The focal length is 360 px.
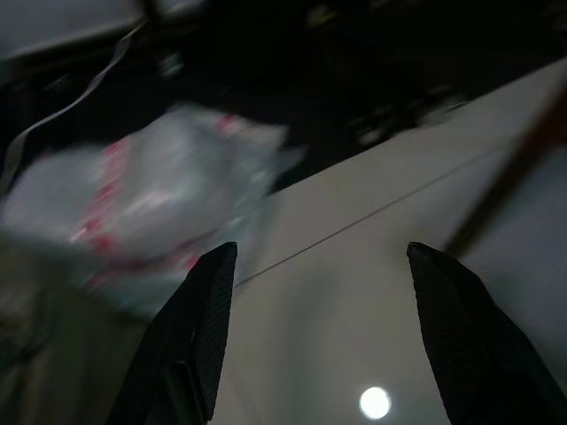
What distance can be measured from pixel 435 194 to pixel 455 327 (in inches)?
35.33

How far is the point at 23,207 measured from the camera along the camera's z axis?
0.66m

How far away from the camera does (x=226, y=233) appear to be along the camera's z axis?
0.78m

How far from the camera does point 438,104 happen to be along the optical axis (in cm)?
96.1

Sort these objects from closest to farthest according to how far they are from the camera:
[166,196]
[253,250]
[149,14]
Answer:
1. [166,196]
2. [253,250]
3. [149,14]

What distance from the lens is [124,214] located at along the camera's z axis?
24.90 inches

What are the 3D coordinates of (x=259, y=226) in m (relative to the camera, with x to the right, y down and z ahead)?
(-0.062, 0.043, 0.862)

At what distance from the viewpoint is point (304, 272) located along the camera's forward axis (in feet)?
2.67

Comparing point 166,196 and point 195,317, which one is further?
point 166,196

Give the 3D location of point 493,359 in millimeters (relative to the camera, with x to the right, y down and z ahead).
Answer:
(40, 29, 68)

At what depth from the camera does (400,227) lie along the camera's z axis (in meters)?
0.86

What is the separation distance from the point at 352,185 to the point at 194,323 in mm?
881

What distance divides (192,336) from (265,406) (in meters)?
0.69

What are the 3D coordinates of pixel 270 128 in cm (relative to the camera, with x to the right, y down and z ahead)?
(-4.0, -22.5, 100.6)

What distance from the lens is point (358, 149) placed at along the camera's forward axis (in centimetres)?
98.5

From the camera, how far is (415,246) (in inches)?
4.39

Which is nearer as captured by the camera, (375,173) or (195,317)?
(195,317)

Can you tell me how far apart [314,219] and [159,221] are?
1.264ft

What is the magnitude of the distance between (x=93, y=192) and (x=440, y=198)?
0.80 m

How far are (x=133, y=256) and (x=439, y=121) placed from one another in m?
0.89

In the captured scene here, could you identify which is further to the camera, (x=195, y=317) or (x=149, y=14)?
(x=149, y=14)

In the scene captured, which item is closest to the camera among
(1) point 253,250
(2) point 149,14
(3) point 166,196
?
(3) point 166,196

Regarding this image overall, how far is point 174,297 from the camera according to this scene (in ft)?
0.28
